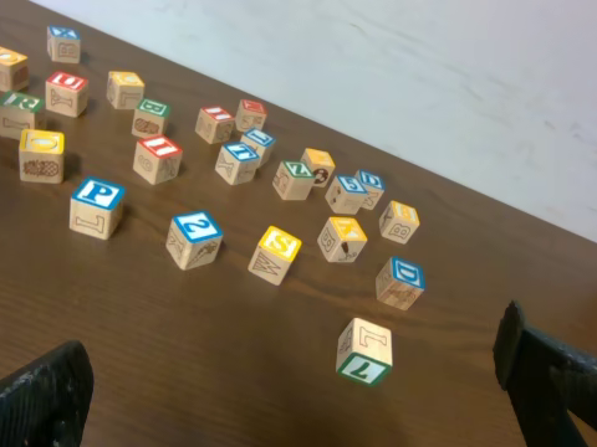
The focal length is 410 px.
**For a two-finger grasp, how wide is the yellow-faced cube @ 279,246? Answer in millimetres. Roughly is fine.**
28

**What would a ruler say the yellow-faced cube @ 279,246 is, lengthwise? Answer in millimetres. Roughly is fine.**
41

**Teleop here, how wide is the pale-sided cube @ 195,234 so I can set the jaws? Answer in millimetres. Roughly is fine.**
43

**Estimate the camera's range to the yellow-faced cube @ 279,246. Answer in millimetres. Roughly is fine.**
319

